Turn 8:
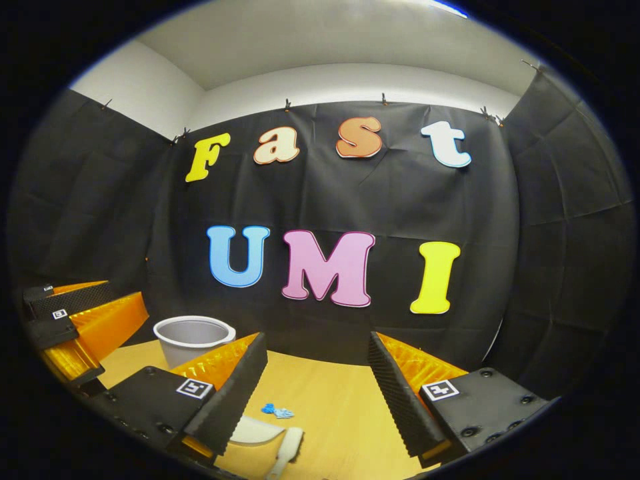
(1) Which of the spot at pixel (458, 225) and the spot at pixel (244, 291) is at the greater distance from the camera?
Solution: the spot at pixel (244, 291)
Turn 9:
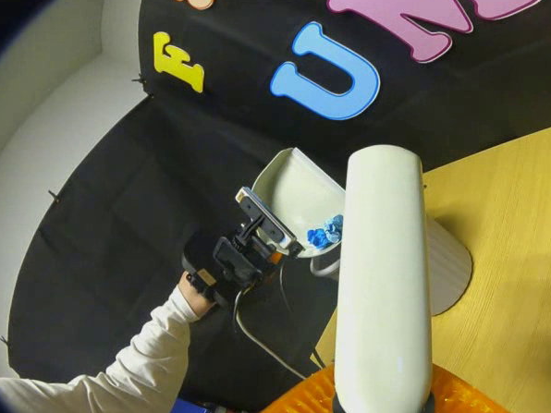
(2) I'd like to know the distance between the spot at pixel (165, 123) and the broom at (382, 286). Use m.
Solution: about 2.231 m
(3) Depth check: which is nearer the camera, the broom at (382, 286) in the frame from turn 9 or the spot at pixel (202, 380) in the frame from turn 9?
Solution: the broom at (382, 286) in the frame from turn 9
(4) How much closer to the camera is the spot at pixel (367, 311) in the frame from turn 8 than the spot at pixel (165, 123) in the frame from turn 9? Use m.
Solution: 1.026 m
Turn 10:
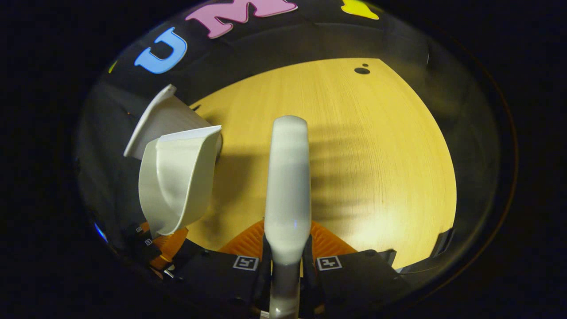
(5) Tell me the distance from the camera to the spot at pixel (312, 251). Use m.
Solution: about 0.083 m
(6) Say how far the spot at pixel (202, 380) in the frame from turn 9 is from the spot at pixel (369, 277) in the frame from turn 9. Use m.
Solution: about 1.925 m
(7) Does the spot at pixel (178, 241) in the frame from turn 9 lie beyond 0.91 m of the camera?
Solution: yes
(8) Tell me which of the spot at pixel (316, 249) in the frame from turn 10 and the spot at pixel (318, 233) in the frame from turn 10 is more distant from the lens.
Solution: the spot at pixel (318, 233) in the frame from turn 10
